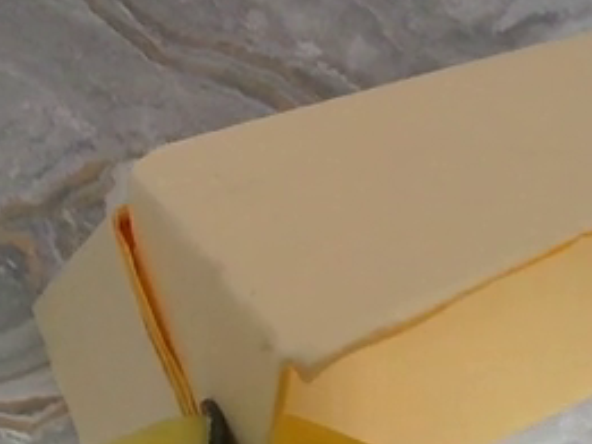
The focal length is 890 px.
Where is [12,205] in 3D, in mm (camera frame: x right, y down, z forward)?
(-62, -4, 190)

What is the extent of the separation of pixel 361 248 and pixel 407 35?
16.0 centimetres

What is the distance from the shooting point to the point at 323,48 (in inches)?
8.84

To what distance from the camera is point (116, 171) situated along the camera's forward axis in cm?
20.0

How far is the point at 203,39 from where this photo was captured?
0.698 ft

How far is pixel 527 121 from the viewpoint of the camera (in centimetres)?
10.8

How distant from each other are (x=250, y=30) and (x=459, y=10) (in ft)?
0.200

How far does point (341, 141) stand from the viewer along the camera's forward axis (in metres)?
0.105

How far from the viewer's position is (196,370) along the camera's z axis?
3.71 inches

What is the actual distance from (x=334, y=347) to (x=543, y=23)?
0.200 meters

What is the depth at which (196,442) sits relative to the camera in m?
0.084

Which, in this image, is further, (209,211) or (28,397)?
(28,397)

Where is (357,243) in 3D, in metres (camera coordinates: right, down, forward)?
(0.006, 0.002, 0.086)

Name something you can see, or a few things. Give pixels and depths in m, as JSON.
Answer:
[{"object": "box", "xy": [502, 198], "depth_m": 0.093}]

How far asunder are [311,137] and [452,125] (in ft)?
0.055

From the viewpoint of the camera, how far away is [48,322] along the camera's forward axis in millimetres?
181

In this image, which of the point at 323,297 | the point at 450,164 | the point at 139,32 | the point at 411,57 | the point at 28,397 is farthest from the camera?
the point at 411,57

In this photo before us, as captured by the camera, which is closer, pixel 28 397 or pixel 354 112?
pixel 354 112
